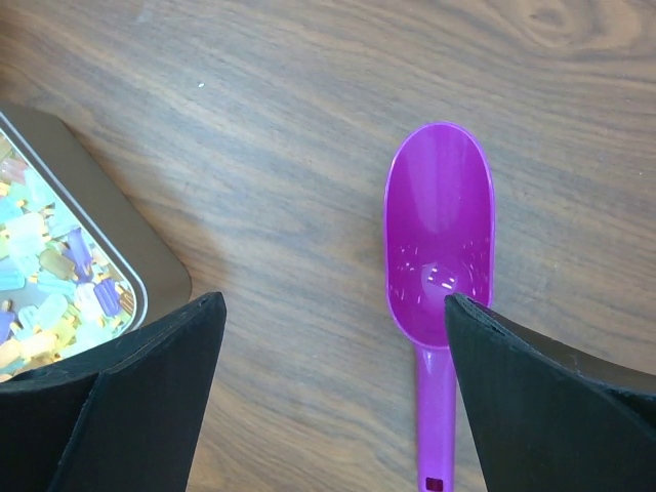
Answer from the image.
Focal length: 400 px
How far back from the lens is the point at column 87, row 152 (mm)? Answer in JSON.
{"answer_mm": 292}
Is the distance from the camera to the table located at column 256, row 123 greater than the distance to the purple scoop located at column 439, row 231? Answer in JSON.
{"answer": true}
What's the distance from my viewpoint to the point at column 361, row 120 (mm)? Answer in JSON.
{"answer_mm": 263}
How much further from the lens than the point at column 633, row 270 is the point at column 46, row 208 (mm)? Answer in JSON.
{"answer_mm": 42}
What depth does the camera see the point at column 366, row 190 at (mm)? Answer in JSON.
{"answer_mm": 266}
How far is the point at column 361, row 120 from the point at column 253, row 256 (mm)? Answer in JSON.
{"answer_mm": 117}
